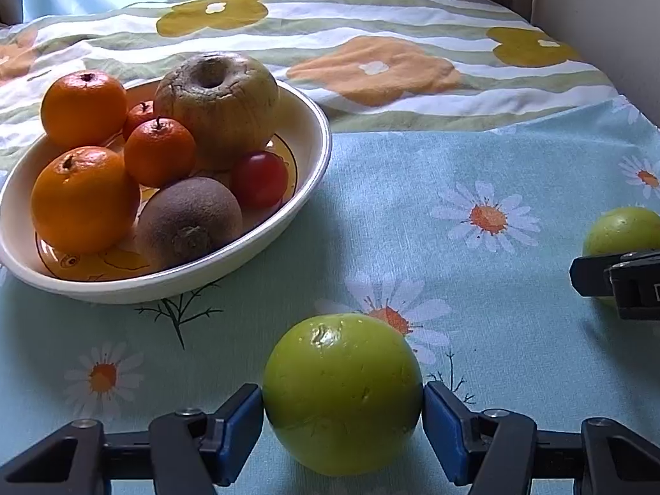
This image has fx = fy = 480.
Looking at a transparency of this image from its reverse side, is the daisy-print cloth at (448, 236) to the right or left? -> left
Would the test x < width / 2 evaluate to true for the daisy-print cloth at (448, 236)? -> no
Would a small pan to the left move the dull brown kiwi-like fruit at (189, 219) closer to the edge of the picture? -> no
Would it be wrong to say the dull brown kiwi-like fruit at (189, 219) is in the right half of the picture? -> yes
